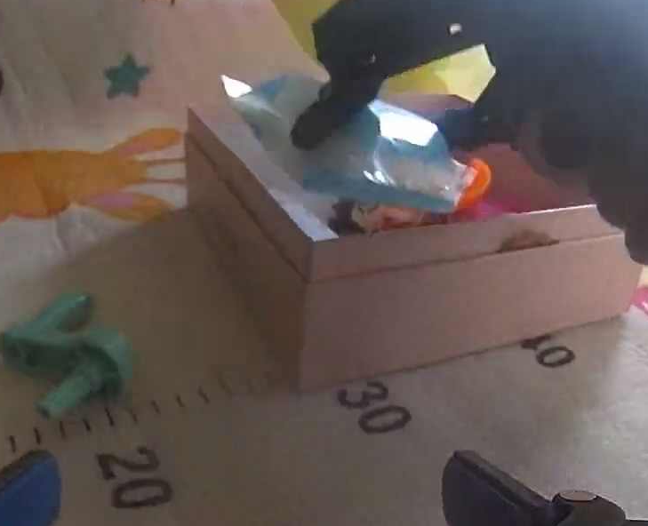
The distance between the camera and pixel 246,407 comes out to 10 inches.
The photo places pixel 120,35 at a depth of 23 inches.
Pixel 412,305 has a depth from the camera of 11 inches.
By my estimate, pixel 232,295 is 13 inches from the camera.
In the real scene, pixel 412,305 and pixel 20,207 are separated by 11 inches, point to point.
Of the pair pixel 52,393 and pixel 20,207, the one farther out is pixel 20,207.
